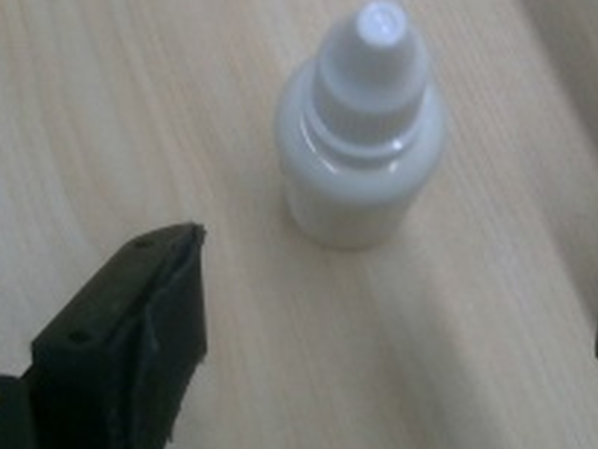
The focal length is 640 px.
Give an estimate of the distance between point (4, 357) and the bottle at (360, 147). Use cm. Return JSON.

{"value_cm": 10.0}

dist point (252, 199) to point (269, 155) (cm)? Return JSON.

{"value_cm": 1.2}

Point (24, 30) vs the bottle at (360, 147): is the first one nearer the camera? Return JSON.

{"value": false}

